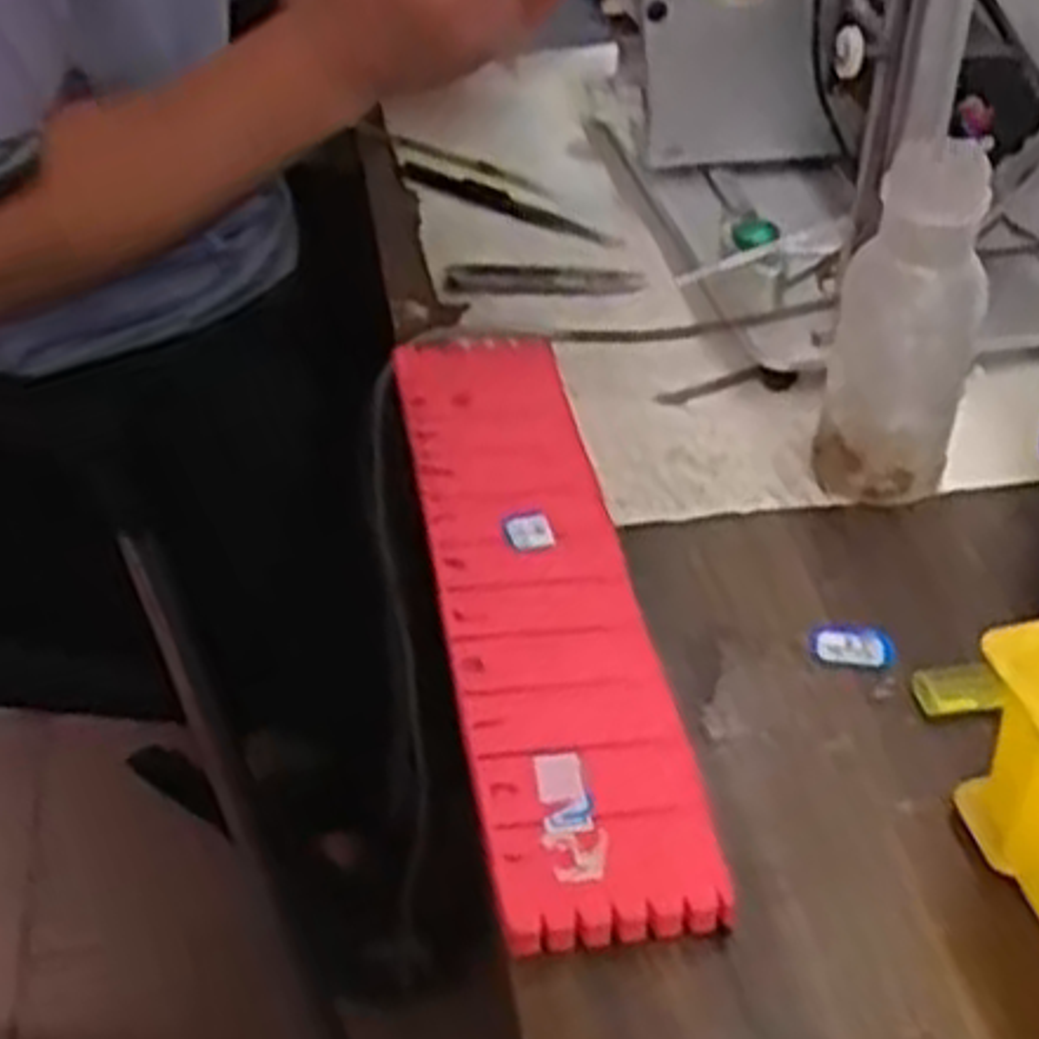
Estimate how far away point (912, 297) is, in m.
0.617
